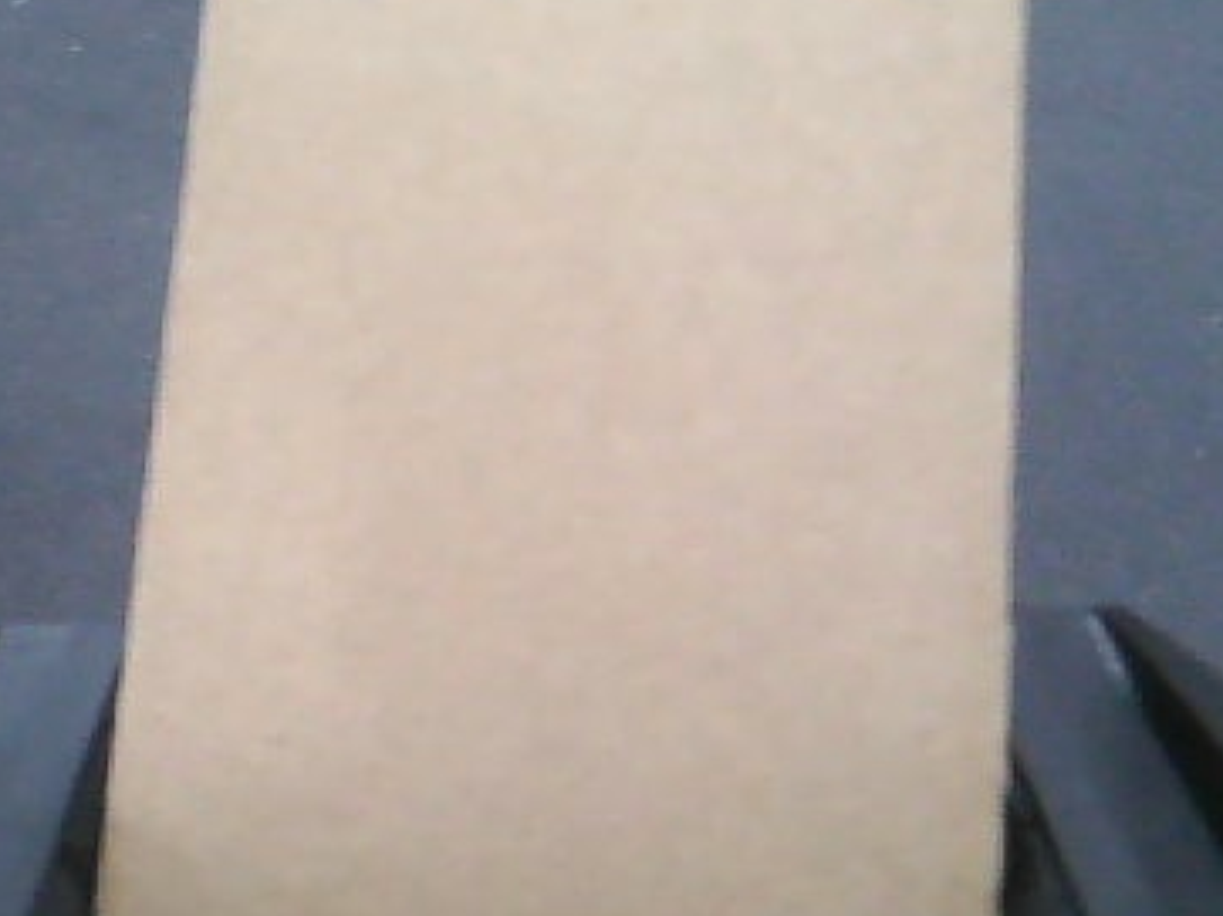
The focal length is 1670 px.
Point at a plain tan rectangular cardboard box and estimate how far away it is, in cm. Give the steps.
Pixel: (562, 741)
Edge pixels: (169, 316), (1013, 339)
Apparent size = √((1013 - 169)² + (339 - 316)²) = 844 px
Actual size ≈ 4.6 cm
Distance from the camera = focal length · actual size / apparent size = 1670 · 4.6 / 844 = 9.1 cm
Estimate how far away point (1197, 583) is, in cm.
53.5
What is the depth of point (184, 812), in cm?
8.9
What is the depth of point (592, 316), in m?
0.091
